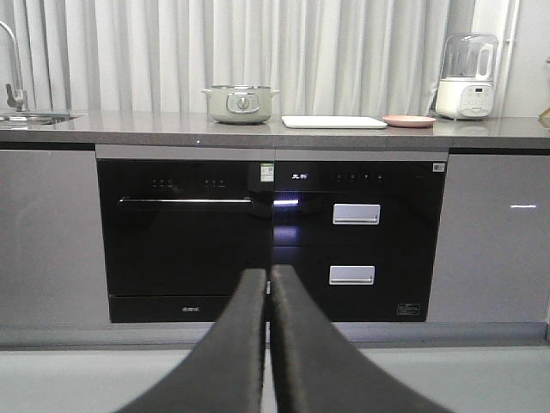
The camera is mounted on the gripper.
Q: depth of the faucet @ 16,67
(A) 6.1 ft (B) 10.0 ft
A: (A)
Q: I need the actual distance from the spot at pixel 119,165 to the pale green lidded pot @ 241,105, not the on-screen one.
(A) 3.3 ft (B) 1.6 ft (C) 6.8 ft
A: (B)
Q: Please estimate how far the faucet @ 16,67 lies from the spot at pixel 368,104.
(A) 7.7 ft (B) 5.2 ft
A: (B)
Q: Calculate the distance from the white appliance @ 464,86 to the tray @ 334,123.
(A) 2.0 ft (B) 4.9 ft (C) 3.1 ft
A: (A)
Q: How far back is the spot at pixel 320,102 relative to the pale green lidded pot @ 241,105, as seen by the camera?
(A) 2.7 ft (B) 1.5 ft (C) 4.9 ft (D) 0.8 ft
A: (B)
Q: How far off is the tray @ 334,123 from whoever took this picture?
(A) 11.3 ft (B) 23.6 ft (C) 49.5 ft (D) 5.4 ft
A: (D)
Q: From where this photo was taken, how far away is the spot at pixel 119,165?
(A) 20.0 ft (B) 4.6 ft (C) 41.4 ft (D) 9.6 ft
A: (B)
